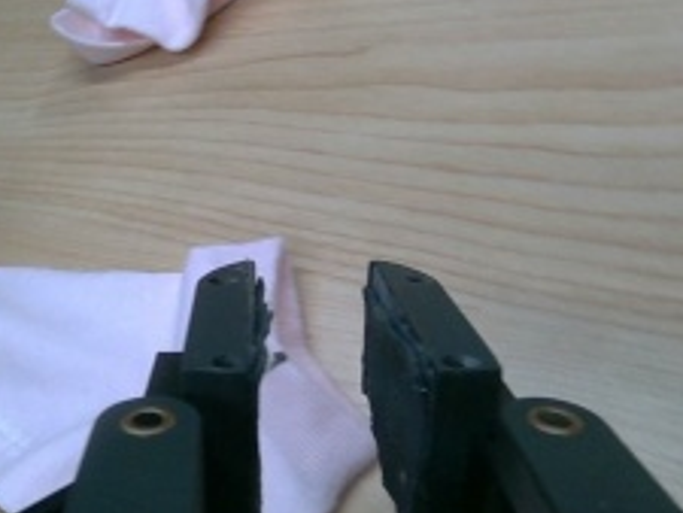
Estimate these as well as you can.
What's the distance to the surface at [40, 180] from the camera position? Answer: roughly 0.247 m
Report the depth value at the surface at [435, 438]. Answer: roughly 0.075 m
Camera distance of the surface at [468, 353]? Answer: roughly 0.076 m
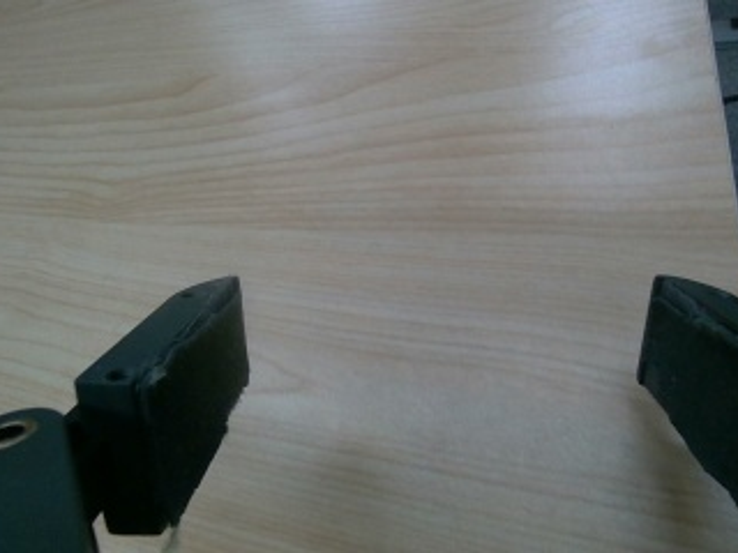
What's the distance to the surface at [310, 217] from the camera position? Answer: roughly 0.162 m
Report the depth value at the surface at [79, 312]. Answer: roughly 0.166 m
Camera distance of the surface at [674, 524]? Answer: roughly 0.090 m
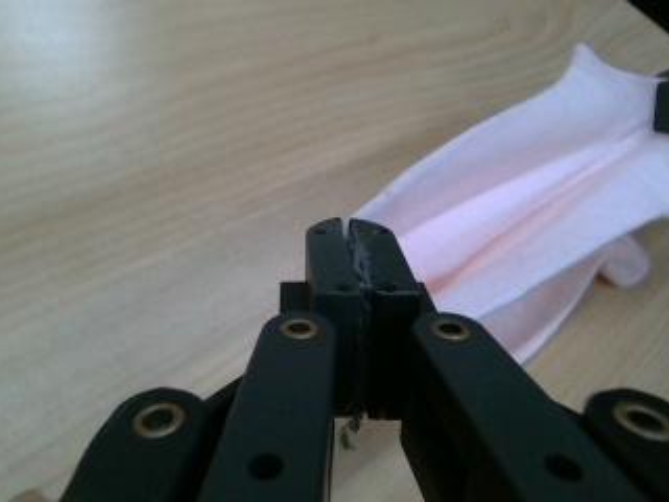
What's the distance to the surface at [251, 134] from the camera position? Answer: roughly 0.187 m
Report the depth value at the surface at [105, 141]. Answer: roughly 0.160 m
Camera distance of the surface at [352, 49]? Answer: roughly 0.246 m
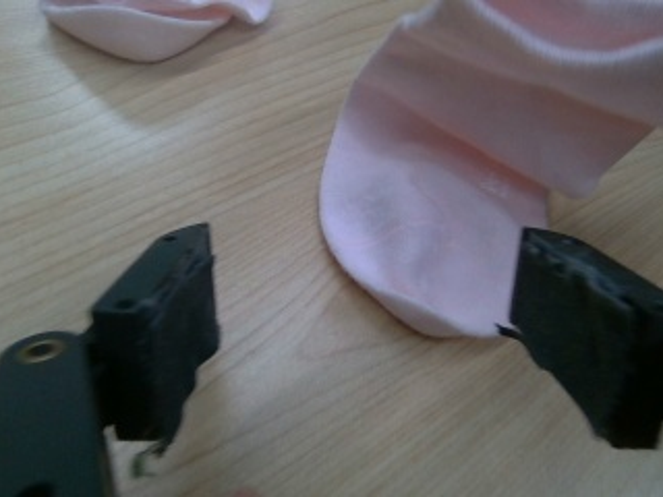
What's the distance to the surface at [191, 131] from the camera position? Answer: roughly 0.156 m
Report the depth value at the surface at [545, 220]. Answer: roughly 0.155 m
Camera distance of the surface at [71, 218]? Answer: roughly 0.130 m
